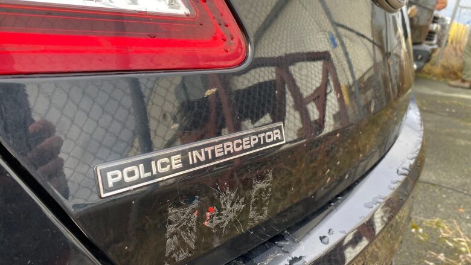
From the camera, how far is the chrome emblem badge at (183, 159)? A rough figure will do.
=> 61 cm
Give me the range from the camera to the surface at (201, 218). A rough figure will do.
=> 64 cm
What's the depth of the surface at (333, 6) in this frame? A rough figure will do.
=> 76 cm
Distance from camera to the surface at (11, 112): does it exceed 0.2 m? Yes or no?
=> Yes
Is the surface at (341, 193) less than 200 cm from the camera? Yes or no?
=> Yes
